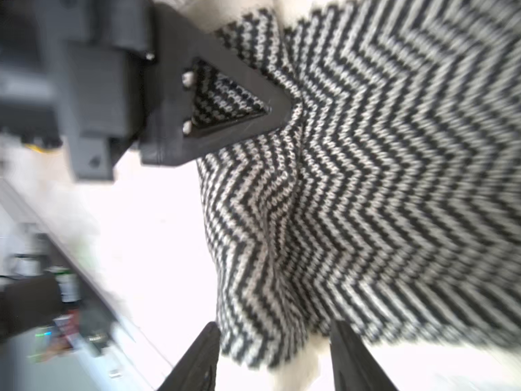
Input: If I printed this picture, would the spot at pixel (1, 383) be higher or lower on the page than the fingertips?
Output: In the picture, the spot at pixel (1, 383) appears lower than the fingertips.
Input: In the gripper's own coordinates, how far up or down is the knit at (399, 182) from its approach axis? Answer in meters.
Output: Go 0.035 m up.
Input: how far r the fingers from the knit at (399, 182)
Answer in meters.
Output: About 0.095 m from the knit at (399, 182).
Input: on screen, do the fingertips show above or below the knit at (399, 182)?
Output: The fingertips appear below the knit at (399, 182) in the photo.
